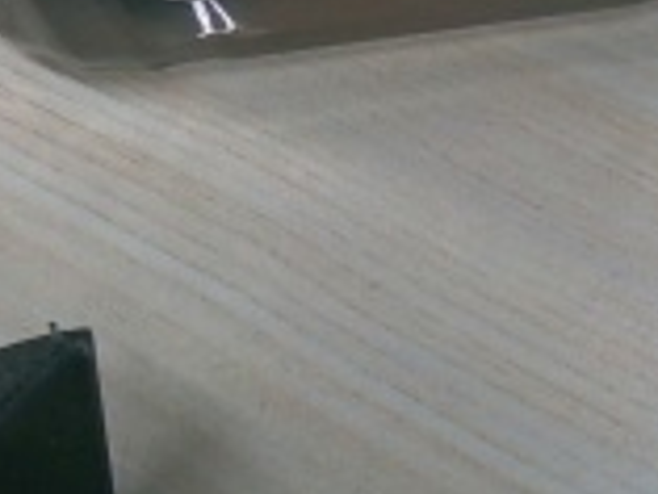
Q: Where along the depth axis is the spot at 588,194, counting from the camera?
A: Approx. 11.3cm
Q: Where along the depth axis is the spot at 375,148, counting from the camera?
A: Approx. 12.1cm
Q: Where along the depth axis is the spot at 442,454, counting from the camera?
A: Approx. 9.8cm
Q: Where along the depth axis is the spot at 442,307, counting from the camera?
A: Approx. 10.8cm
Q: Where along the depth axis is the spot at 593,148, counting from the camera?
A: Approx. 11.6cm
